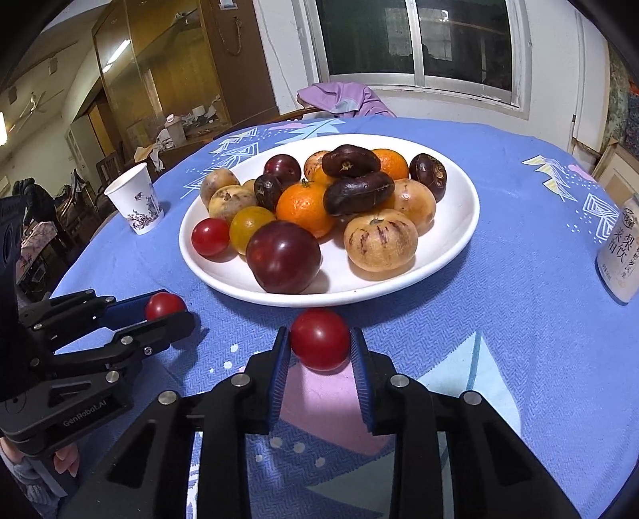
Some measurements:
The spot at [290, 276] or the spot at [367, 78], which one's closer?
The spot at [290, 276]
I'd like the distance from the camera to the spot at [127, 372]. Answer in centimetres.
Approx. 8.1 cm
what is distance of the spot at [351, 173] to the camera
Answer in centimetres.
Approx. 15.3 cm
Relative to the camera, is the spot at [115, 285] nearer than the spot at [427, 80]? Reply YES or NO.
YES
Looking at this photo, what's the depth of the spot at [231, 282], in centimetres?
Approx. 15.6 cm
How far apart are the spot at [290, 276] and the spot at [351, 173] in real space, point to point, in centimetres?
Approx. 8.4 cm
